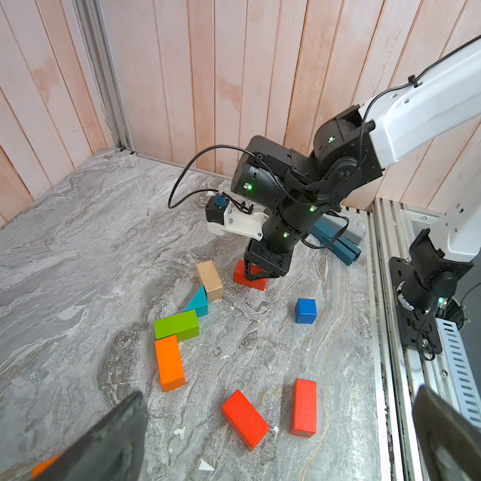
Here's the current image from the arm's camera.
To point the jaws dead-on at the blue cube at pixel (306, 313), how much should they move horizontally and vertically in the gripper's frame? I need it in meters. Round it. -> 0.04 right / 0.21 down
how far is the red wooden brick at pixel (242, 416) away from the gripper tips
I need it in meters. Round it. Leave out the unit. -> 0.28
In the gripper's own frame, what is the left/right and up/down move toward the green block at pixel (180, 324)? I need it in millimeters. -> 144 left / 187 down
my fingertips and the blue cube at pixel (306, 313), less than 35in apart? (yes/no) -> Yes
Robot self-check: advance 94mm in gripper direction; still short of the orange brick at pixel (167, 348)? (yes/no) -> Yes
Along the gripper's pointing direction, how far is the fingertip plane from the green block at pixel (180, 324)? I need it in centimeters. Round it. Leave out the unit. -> 24
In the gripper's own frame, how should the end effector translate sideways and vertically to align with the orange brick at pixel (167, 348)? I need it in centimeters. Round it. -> 15 left / 20 down
